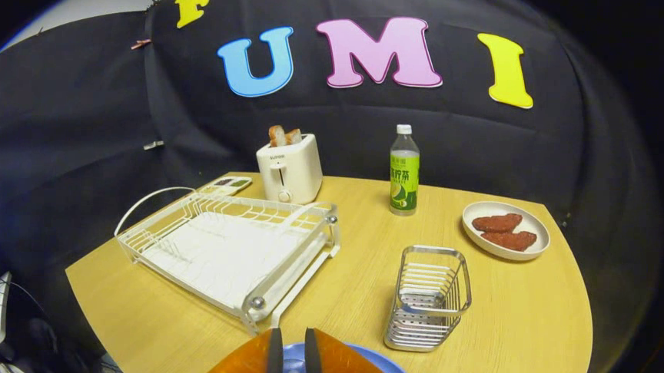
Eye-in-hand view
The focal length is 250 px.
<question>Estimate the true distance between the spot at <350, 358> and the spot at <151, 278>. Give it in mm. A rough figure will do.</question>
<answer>465 millimetres</answer>
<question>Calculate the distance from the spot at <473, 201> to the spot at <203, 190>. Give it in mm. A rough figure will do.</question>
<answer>799 millimetres</answer>
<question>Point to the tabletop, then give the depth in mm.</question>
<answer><167, 313>, 279 millimetres</answer>
